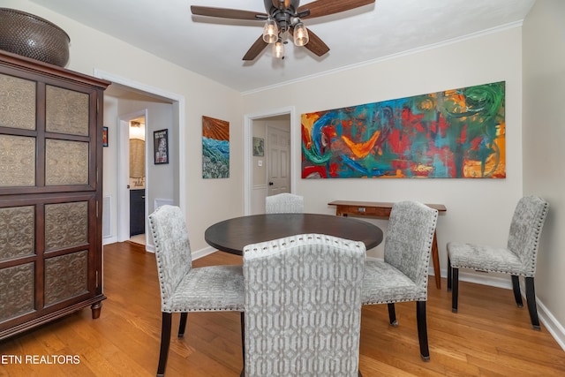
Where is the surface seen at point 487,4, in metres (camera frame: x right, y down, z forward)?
(1.69, -1.51, 2.07)

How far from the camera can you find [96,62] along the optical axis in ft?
7.74

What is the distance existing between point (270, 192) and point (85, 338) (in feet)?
11.1

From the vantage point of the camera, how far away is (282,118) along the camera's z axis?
4.72 metres

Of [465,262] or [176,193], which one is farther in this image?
[176,193]

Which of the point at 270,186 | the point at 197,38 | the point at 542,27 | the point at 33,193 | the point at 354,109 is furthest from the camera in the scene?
the point at 270,186

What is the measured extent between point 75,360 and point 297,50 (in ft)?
10.5

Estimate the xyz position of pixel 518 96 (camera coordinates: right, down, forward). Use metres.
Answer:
(2.19, -0.85, 2.33)

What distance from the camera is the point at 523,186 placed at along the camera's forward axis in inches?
91.7

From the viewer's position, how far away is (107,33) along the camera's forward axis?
2.42 meters

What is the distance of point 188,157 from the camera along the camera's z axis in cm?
328

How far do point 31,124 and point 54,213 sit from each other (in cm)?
59

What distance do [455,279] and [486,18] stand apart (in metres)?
2.30

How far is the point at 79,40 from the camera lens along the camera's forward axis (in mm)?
2250

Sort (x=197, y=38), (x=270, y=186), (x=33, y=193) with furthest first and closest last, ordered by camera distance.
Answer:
(x=270, y=186), (x=197, y=38), (x=33, y=193)

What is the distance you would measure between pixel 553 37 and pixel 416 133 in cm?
118

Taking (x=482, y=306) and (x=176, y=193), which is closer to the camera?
(x=482, y=306)

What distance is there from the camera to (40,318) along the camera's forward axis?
1.64m

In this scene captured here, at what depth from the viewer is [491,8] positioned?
6.91 feet

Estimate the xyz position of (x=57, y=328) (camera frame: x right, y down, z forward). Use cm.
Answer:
(-163, 102, 183)

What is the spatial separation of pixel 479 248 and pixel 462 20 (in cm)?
203

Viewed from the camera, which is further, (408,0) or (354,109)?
(354,109)

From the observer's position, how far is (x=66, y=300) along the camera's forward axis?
5.83 feet
